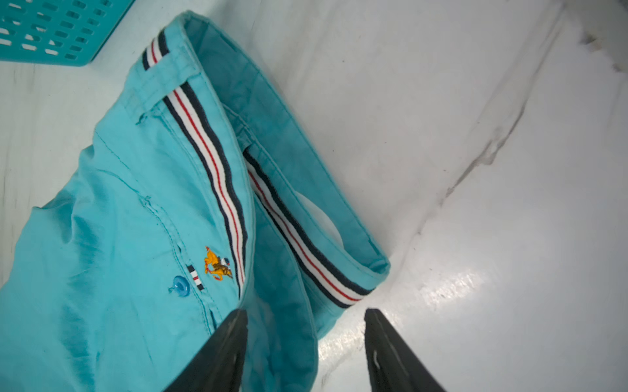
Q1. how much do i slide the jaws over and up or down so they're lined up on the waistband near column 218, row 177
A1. Left by 4.9 centimeters, then up by 4.4 centimeters

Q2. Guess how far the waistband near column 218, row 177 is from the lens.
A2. Roughly 11.7 centimeters

